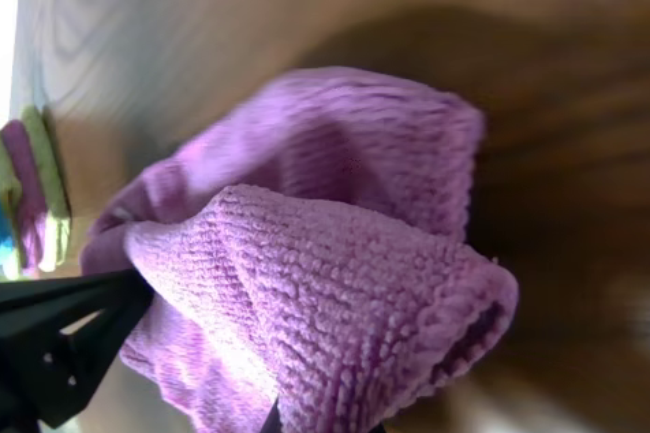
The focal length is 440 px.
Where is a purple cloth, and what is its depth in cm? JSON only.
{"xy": [15, 141], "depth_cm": 44.8}
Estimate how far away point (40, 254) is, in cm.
49.0
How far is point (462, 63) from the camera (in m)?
0.079
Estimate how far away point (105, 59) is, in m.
0.243
